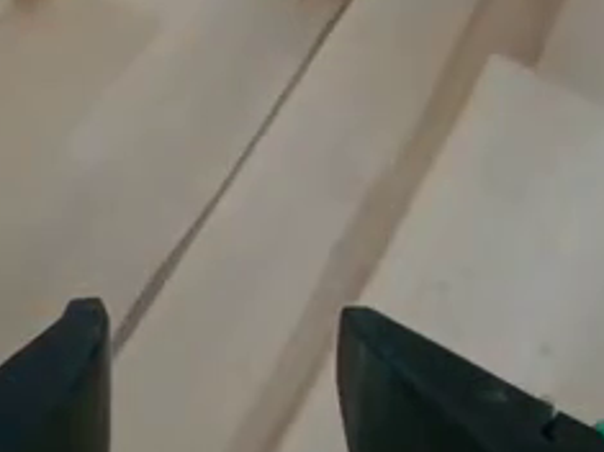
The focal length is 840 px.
<question>If you stretched a string from point x=19, y=165 straight to point x=258, y=24, how long would it be? Roughly is fine.</question>
<answer>About 9 cm.</answer>
<question>Tell me how far it is between point x=34, y=330 and point x=165, y=24. Roughly is fine.</question>
<answer>About 11 cm.</answer>
<question>How much distance separates the camera from point x=19, y=165? Roughly is fine.</question>
<answer>About 23 cm.</answer>
<question>Which of these is closer to the viewer: point x=34, y=330 or point x=181, y=98?</question>
<answer>Point x=34, y=330.</answer>
